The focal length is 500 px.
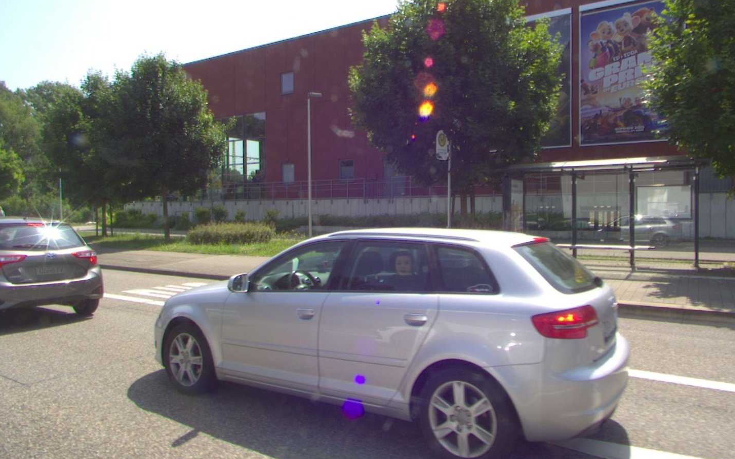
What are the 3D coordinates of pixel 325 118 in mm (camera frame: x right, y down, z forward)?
(-2604, -6769, 31891)

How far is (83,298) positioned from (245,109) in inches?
1175

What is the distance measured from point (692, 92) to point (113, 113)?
71.7 feet

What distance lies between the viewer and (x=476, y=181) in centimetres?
1411

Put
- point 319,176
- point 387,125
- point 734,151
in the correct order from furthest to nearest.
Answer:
point 319,176
point 387,125
point 734,151

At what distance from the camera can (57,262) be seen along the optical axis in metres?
7.49

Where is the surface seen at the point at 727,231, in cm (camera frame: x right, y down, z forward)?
(1392, 6, 1886)

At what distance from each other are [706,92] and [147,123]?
20.2 metres

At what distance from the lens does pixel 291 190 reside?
31361mm

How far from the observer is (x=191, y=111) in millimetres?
22557

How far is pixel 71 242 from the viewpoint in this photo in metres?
8.03

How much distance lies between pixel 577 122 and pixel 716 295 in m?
16.9

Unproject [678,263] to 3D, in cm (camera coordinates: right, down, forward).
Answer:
(773, 81, 1215)

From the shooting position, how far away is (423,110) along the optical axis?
1263 cm

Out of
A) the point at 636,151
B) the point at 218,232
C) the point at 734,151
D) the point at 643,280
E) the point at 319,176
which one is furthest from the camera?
the point at 319,176

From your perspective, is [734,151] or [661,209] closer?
[734,151]

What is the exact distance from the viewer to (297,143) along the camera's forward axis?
33310mm

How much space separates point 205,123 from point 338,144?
33.3 ft

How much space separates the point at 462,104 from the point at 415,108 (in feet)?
4.09

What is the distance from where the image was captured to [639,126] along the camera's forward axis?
71.7 ft

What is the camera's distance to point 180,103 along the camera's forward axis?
22.0 m

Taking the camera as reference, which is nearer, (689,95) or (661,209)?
(689,95)

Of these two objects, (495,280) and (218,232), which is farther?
(218,232)
